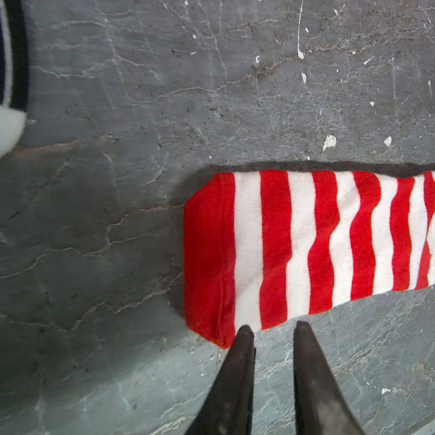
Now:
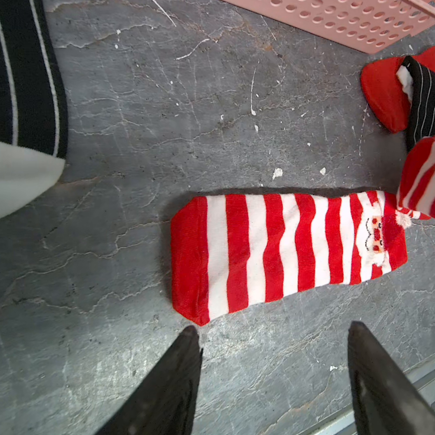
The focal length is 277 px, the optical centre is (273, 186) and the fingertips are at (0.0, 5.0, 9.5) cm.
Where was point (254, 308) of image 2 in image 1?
[294, 321]
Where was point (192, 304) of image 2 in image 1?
[213, 320]
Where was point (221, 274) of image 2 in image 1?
[253, 280]
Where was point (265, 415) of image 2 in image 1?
out of view
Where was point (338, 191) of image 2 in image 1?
[406, 168]
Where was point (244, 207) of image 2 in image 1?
[287, 189]
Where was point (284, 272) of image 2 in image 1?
[335, 276]
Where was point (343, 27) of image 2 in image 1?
out of view
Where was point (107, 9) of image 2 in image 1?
out of view
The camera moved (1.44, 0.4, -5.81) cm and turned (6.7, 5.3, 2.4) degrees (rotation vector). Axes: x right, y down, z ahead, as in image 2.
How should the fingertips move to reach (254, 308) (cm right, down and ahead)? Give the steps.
In image 1: (294, 321)
Lens distortion: small
Without the rotation = (294, 321) rotated by (-6.7, -5.3, -2.4) degrees = (276, 363)
Shift in y = 363 − 308 = 55 px
Pixels from centre = 363 − 186 = 177 px
Depth = (focal length × move down − pixels from centre × move ahead) ÷ shift = (277 × 0.4 − 177 × (-5.81)) ÷ 55 = (110.8 − (-1028.37)) ÷ 55 = 1139.17 ÷ 55 = 20.7 cm
Right of the camera ≈ -1.4 cm
Down from the camera ≈ 8.5 cm
From the fingertips = (right, down, depth) − fingertips = (-1.4, 8.5, 20.7) − (0.0, 5.0, 9.5) = (-1.4, 3.5, 11.2) cm
Between the fingers? no
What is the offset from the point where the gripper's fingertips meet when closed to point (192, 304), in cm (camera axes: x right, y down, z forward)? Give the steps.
In image 1: (213, 320)
Lens distortion: small
Without the rotation = (213, 320) rotated by (-6.7, -5.3, -2.4) degrees = (187, 370)
Shift in y = 370 − 304 = 66 px
Pixels from centre = 370 − 186 = 184 px
Depth = (focal length × move down − pixels from centre × move ahead) ÷ shift = (277 × 0.4 − 184 × (-5.81)) ÷ 66 = (110.8 − (-1069.04)) ÷ 66 = 1179.84 ÷ 66 = 17.9 cm
Right of the camera ≈ -5.3 cm
Down from the camera ≈ 7.1 cm
From the fingertips = (right, down, depth) − fingertips = (-5.3, 7.1, 17.9) − (0.0, 5.0, 9.5) = (-5.3, 2.1, 8.4) cm
Between the fingers? no
